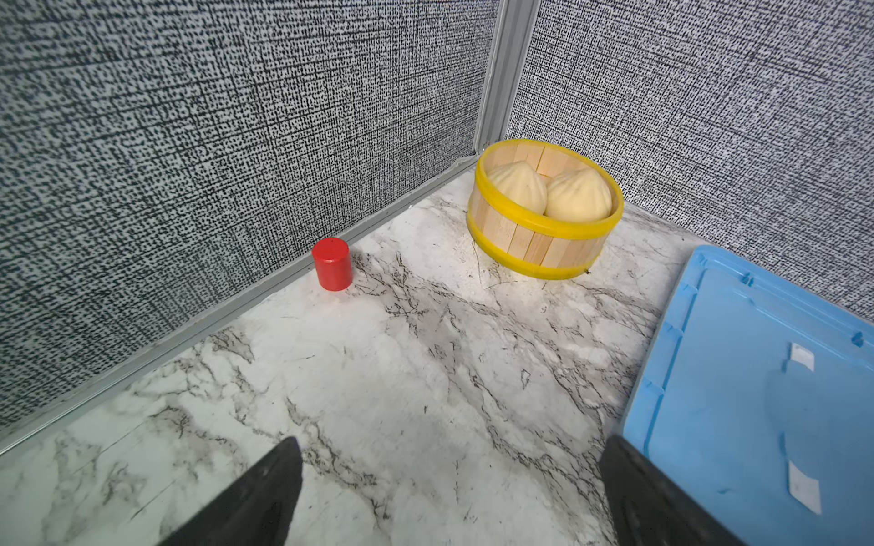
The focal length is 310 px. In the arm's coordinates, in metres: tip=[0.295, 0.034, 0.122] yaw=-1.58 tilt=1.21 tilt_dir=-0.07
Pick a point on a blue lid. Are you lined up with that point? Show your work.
Blue lid: pixel (748, 417)
Going straight down, the gripper lands at: (415, 516)
Error right in the picture ≈ 0.265 m
Error up in the picture ≈ 0.061 m
Picture right, in the arm's axes = (cos(yaw), sin(yaw)) = (cos(-1.58), sin(-1.58)) = (-0.009, -1.000)
Picture up, in the arm's axes = (-sin(yaw), cos(yaw)) = (1.000, -0.009)
Move = error right × picture right + error up × picture up = 0.265 × (-0.009, -1.000) + 0.061 × (1.000, -0.009) = (0.059, -0.266) m
Goal = tip + move = (0.295, 0.034) + (0.059, -0.266) = (0.354, -0.232) m
Distance to move = √(0.059² + (-0.266)²) = 0.272 m
Lined up (within 0.02 m)? 0.272 ≥ 0.02, so no
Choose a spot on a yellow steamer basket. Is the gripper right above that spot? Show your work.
Yellow steamer basket: pixel (544, 247)
Going straight down, the gripper lands at: (415, 516)
Error right in the picture ≈ 0.109 m
Error up in the picture ≈ 0.196 m
Picture right, in the arm's axes = (cos(yaw), sin(yaw)) = (cos(-1.58), sin(-1.58)) = (-0.009, -1.000)
Picture up, in the arm's axes = (-sin(yaw), cos(yaw)) = (1.000, -0.009)
Move = error right × picture right + error up × picture up = 0.109 × (-0.009, -1.000) + 0.196 × (1.000, -0.009) = (0.195, -0.111) m
Goal = tip + move = (0.295, 0.034) + (0.195, -0.111) = (0.490, -0.077) m
Distance to move = √(0.195² + (-0.111)²) = 0.224 m
Lined up (within 0.02 m)? 0.224 ≥ 0.02, so no
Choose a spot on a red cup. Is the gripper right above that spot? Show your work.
Red cup: pixel (332, 258)
Going straight down, the gripper lands at: (415, 516)
Error right in the picture ≈ -0.082 m
Error up in the picture ≈ 0.158 m
Picture right, in the arm's axes = (cos(yaw), sin(yaw)) = (cos(-1.58), sin(-1.58)) = (-0.009, -1.000)
Picture up, in the arm's axes = (-sin(yaw), cos(yaw)) = (1.000, -0.009)
Move = error right × picture right + error up × picture up = -0.082 × (-0.009, -1.000) + 0.158 × (1.000, -0.009) = (0.159, 0.081) m
Goal = tip + move = (0.295, 0.034) + (0.159, 0.081) = (0.454, 0.115) m
Distance to move = √(0.159² + 0.081²) = 0.178 m
Lined up (within 0.02 m)? 0.178 ≥ 0.02, so no
